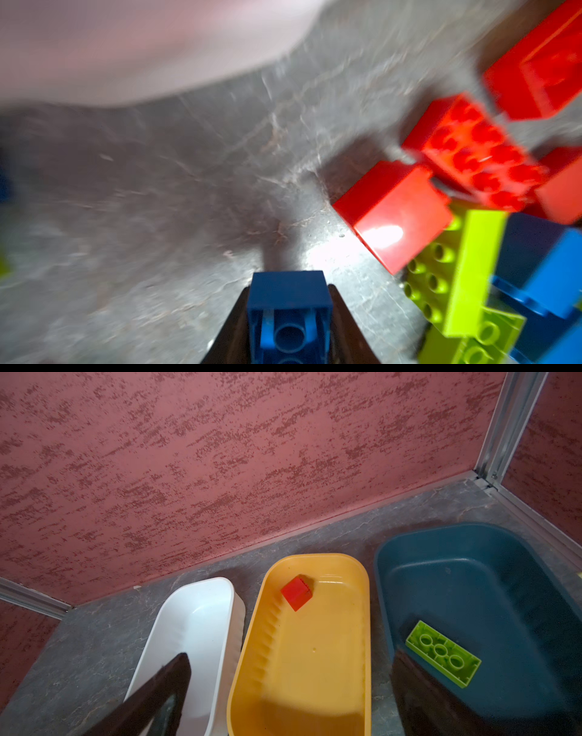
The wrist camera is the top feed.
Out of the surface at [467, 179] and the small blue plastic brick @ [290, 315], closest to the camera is the small blue plastic brick @ [290, 315].
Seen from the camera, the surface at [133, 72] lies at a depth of 10 centimeters.
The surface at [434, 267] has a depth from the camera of 11 centimeters.
